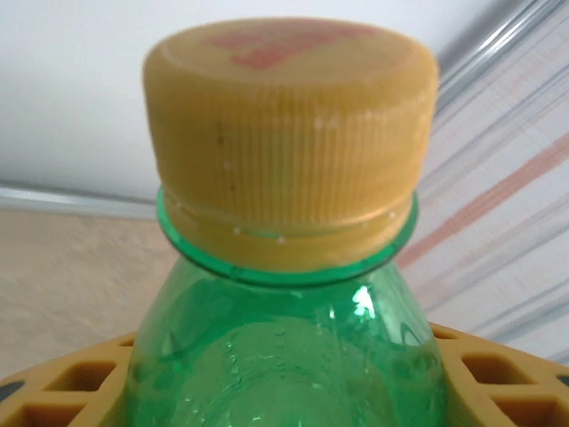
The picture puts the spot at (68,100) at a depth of 500 millimeters.
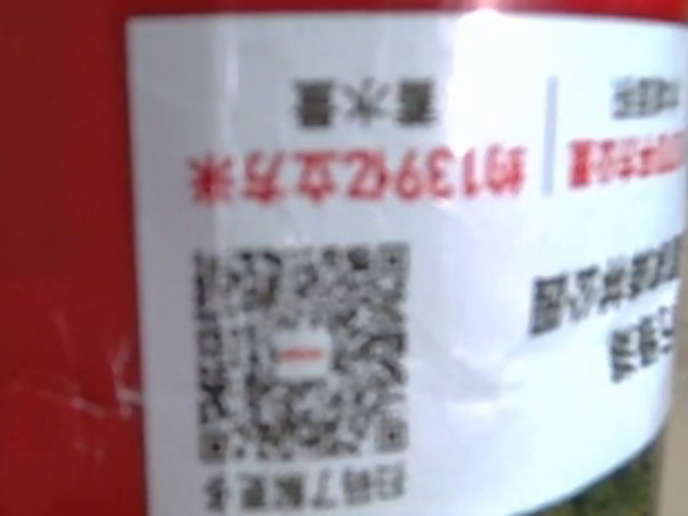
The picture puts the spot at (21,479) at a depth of 49 millimeters.
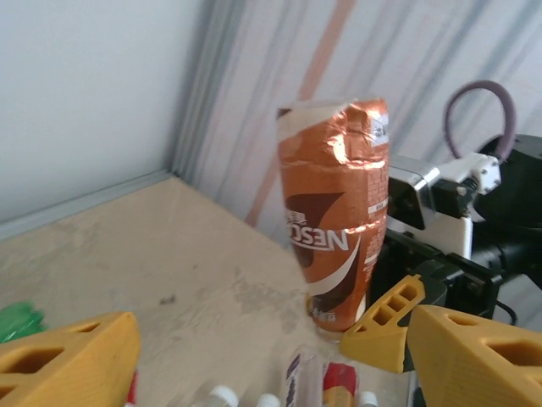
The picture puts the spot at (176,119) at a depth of 915 millimeters.
